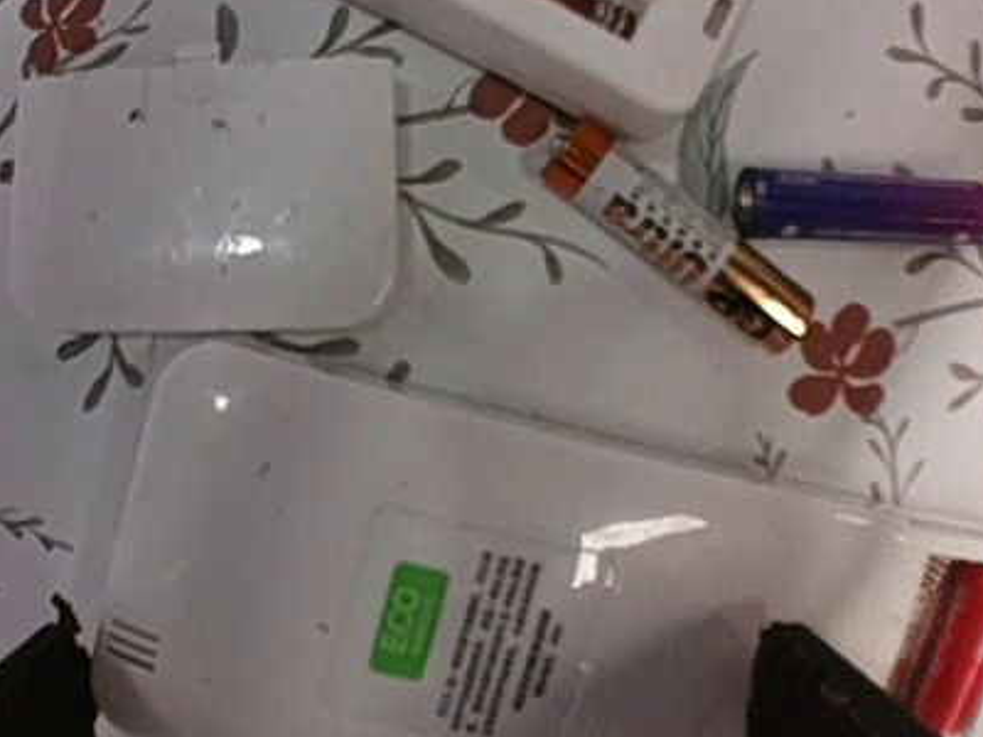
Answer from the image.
Does the purple battery located at (797, 205) sit sideways between the gold battery located at (600, 178) and the image's left edge?
no
In the picture, if the purple battery located at (797, 205) slid a little to the left, would the sideways gap between the purple battery located at (797, 205) and the gold battery located at (600, 178) widen?
no
